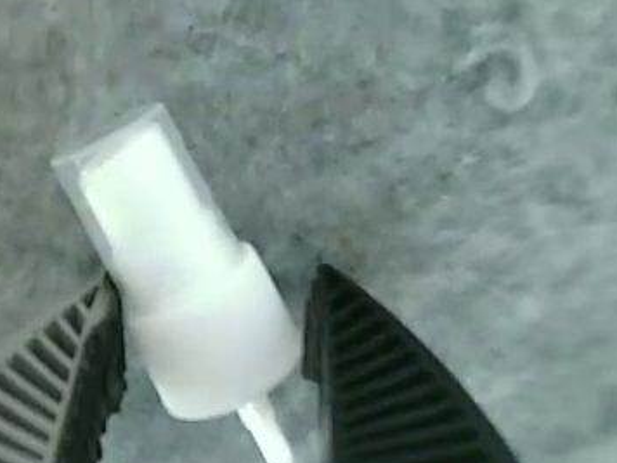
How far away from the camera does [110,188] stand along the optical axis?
10.5 centimetres

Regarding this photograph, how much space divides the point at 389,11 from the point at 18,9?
0.167ft

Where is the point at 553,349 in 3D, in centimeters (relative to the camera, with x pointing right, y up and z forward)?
(3.8, -1.8, 12.8)

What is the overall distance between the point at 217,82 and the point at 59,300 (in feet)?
0.127

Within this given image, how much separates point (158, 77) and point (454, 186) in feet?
0.151

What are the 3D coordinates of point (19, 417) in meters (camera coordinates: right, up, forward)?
(-0.035, -0.023, 0.093)

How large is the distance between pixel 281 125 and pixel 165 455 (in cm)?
5.6

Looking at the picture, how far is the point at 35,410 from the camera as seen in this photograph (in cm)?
9.5

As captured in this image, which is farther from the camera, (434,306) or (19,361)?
(434,306)

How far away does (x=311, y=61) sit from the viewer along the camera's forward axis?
0.360 ft

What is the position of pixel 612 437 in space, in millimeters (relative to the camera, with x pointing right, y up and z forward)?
(48, -33, 133)

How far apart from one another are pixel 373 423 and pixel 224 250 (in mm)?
31

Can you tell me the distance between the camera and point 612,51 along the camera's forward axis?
115mm

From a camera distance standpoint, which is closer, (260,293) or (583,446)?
(260,293)

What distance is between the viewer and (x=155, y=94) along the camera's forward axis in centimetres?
10.8

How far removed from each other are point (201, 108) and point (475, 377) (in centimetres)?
6.0

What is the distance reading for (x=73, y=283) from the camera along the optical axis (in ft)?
0.373

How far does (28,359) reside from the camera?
0.100m

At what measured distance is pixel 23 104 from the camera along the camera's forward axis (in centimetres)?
10.6

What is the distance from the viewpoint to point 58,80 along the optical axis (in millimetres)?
106

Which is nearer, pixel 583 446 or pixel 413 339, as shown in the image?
pixel 413 339
